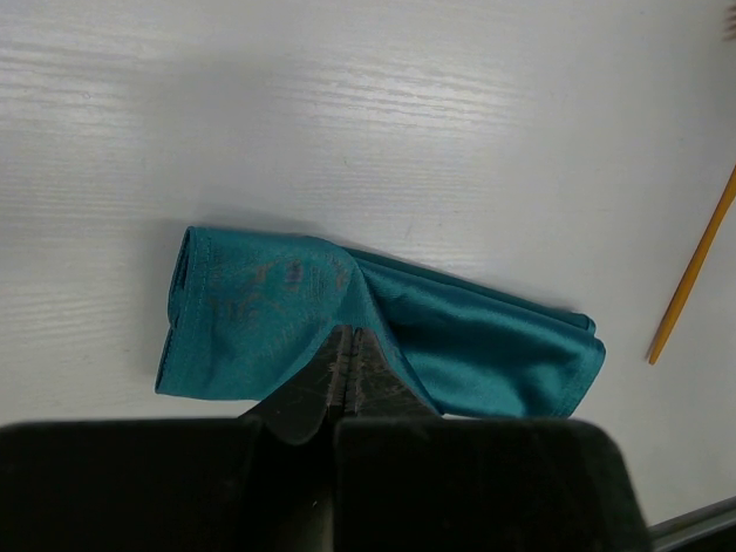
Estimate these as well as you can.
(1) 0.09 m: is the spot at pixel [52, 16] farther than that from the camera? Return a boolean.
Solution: true
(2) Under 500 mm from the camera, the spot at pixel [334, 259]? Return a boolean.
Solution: true
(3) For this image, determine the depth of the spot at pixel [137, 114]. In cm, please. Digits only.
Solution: 17.9
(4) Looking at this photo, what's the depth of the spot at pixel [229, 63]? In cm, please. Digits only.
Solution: 18.4
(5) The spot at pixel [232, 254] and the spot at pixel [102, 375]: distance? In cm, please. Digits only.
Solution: 9.0
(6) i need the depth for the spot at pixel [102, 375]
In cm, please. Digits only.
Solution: 20.7
